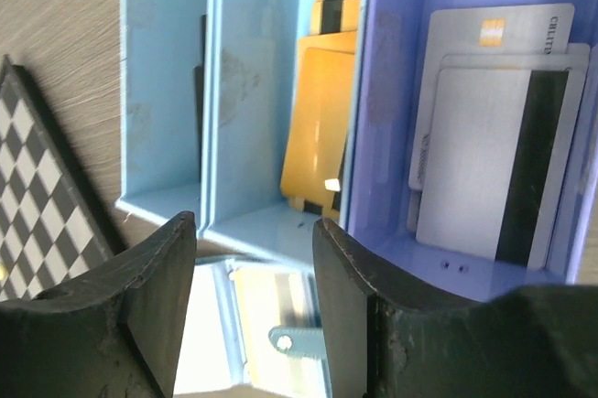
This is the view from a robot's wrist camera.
Report the longest visible dimension of the silvery grey card @ (x=505, y=110). [centimetres] Round it.
9
